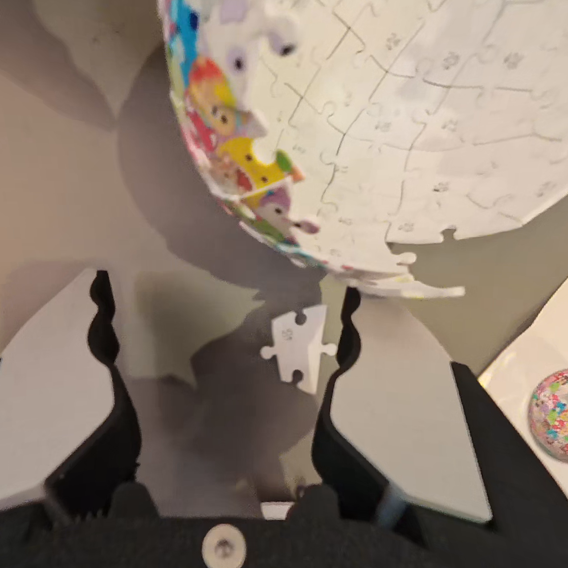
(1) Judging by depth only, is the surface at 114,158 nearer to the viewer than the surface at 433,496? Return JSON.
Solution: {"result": false}
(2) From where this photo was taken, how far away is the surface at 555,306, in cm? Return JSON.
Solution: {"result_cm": 19.0}
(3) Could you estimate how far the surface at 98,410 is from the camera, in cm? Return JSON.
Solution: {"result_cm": 6.6}
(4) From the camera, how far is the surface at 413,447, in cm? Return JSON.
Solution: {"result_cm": 7.0}
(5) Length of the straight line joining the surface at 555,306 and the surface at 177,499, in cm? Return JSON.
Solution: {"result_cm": 19.5}
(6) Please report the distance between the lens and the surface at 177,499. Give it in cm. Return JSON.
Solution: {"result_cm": 15.0}
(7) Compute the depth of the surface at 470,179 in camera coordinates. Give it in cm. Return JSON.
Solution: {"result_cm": 13.4}
